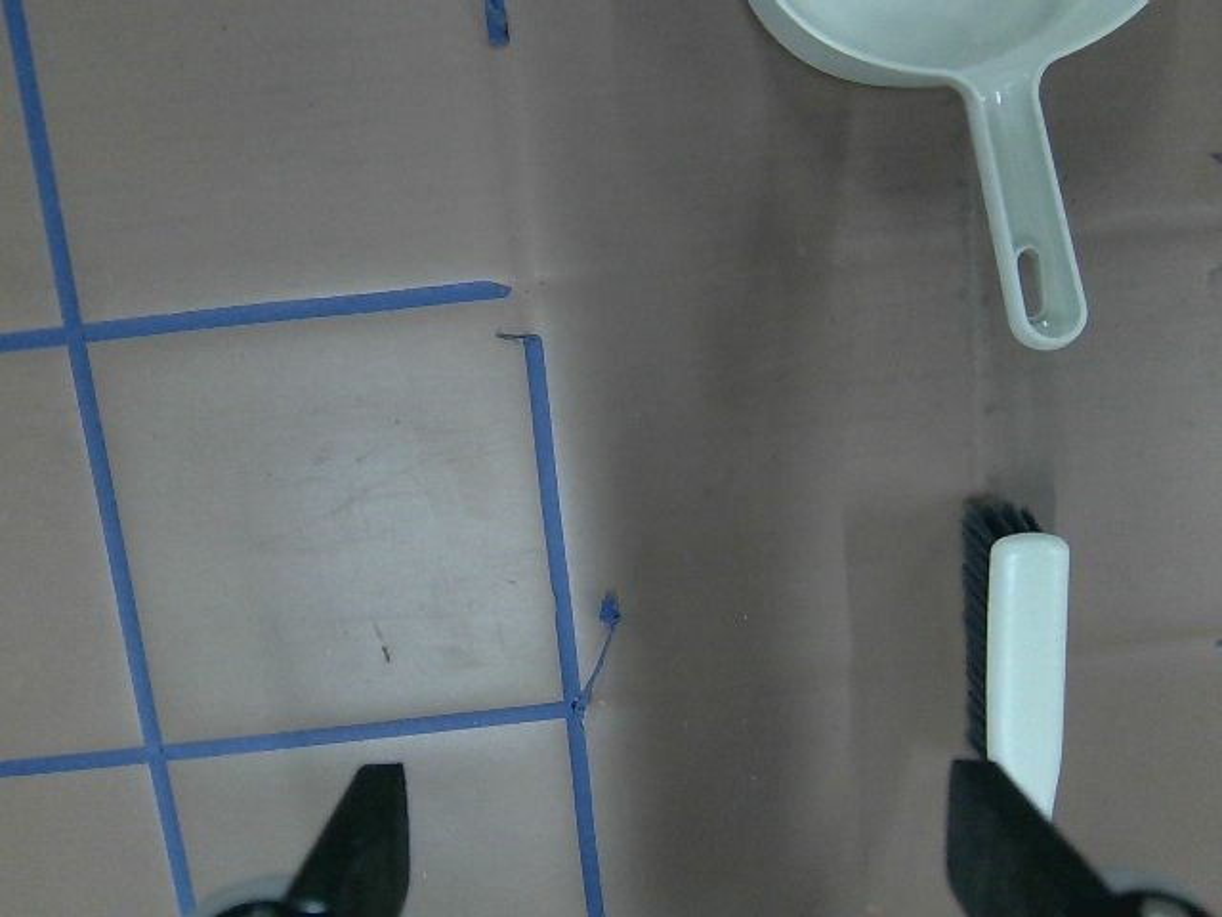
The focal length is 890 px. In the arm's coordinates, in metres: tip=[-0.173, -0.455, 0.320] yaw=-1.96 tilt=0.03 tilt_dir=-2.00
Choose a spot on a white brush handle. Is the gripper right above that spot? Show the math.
White brush handle: at (1028, 564)
Where the gripper would land: (627, 498)
Offset right in the picture ≈ 0.195 m
Offset up in the picture ≈ -0.028 m
Picture right, in the arm's axes = (cos(yaw), sin(yaw)) = (cos(-1.96), sin(-1.96)) = (-0.379, -0.925)
Picture up, in the arm's axes = (-sin(yaw), cos(yaw)) = (0.925, -0.379)
Move = offset right × picture right + offset up × picture up = 0.195 × (-0.379, -0.925) + (-0.028) × (0.925, -0.379) = (-0.100, -0.170) m
Target = tip + move = (-0.173, -0.455) + (-0.100, -0.170) = (-0.273, -0.625) m
Distance to move = √((-0.100)² + (-0.170)²) = 0.197 m
Lined up (within 0.02 m)? 0.197 ≥ 0.02, so no
